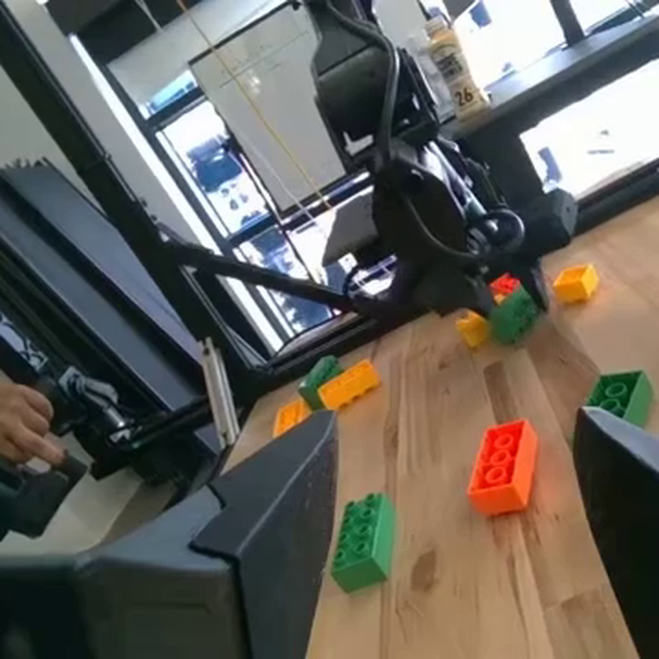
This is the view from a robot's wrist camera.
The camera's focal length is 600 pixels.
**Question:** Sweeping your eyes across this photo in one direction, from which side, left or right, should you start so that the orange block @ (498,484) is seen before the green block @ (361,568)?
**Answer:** right

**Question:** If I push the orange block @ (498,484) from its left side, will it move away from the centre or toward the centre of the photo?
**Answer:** away from the centre

